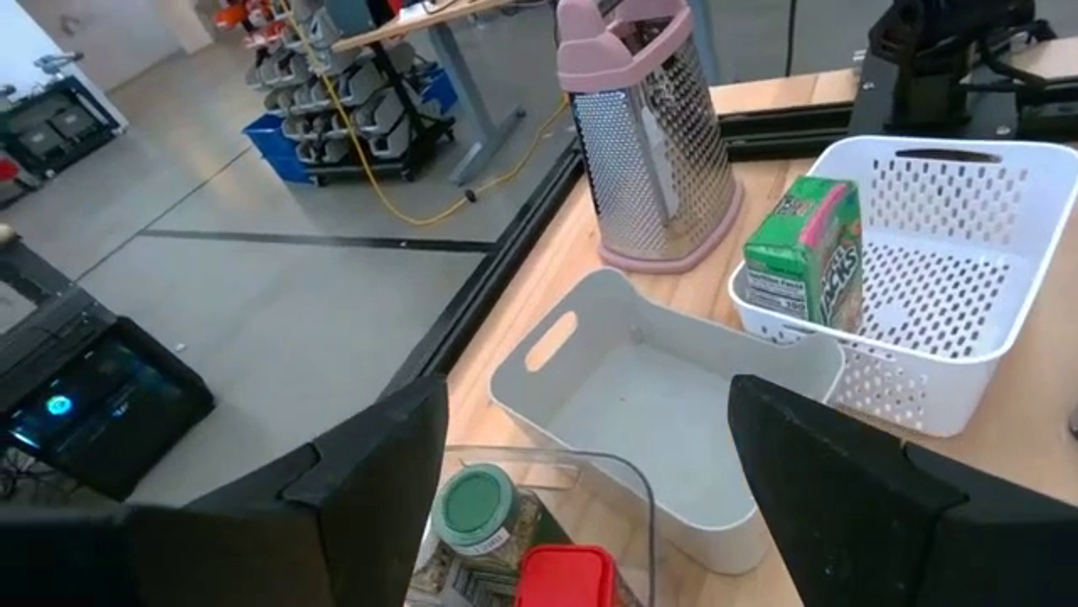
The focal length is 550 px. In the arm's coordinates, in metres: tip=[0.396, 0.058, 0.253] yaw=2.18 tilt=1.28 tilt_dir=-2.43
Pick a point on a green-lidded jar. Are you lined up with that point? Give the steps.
Green-lidded jar: pixel (475, 506)
Where the gripper would land if lowered vertically: below the image
Error right in the image ~ -0.095 m
Error up in the image ~ 0.082 m
Image right, in the arm's axes = (cos(yaw), sin(yaw)) = (cos(2.18), sin(2.18)) = (-0.572, 0.820)
Image up, in the arm's axes = (-sin(yaw), cos(yaw)) = (-0.820, -0.572)
Move = error right * image right + error up * image up = -0.095 * (-0.572, 0.820) + 0.082 * (-0.820, -0.572) = (-0.013, -0.125) m
Goal = tip + move = (0.396, 0.058) + (-0.013, -0.125) = (0.383, -0.067) m
Length of the move = sqrt((-0.013)**2 + (-0.125)**2) = 0.126 m
Lined up (within 0.02 m)? 0.126 >= 0.02, so no
